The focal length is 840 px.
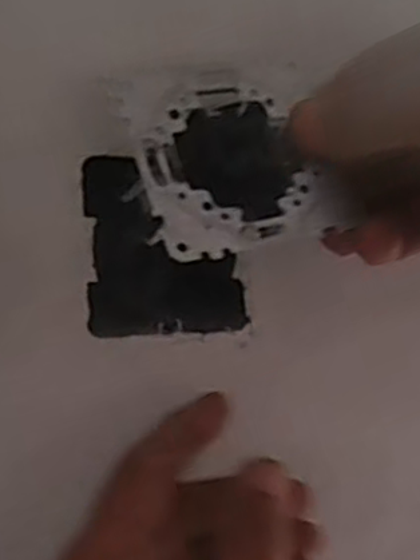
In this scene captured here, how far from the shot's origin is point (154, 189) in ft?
0.896

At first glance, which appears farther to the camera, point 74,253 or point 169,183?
point 74,253

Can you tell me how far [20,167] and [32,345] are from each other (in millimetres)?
61

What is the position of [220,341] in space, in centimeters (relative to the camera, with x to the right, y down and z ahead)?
(0.4, 2.4, 32.8)

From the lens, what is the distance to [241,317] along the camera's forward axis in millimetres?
334

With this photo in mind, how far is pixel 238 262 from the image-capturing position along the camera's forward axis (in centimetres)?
33.1

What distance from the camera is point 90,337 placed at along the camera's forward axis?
1.018 ft

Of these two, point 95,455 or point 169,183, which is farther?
point 95,455

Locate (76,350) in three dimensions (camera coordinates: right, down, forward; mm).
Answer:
(-48, 26, 308)

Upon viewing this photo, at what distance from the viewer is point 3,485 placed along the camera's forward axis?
0.296m

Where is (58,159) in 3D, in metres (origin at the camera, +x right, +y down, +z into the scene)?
(-0.051, -0.040, 0.298)

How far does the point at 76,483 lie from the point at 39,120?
127 mm

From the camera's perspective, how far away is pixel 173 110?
288 mm

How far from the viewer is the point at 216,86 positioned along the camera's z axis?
0.296 meters

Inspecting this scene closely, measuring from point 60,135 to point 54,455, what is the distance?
11.2 cm

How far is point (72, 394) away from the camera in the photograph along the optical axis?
306mm

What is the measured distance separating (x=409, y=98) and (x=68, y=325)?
14.3 centimetres

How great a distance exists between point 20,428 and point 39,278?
0.054m

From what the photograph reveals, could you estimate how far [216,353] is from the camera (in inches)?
12.88
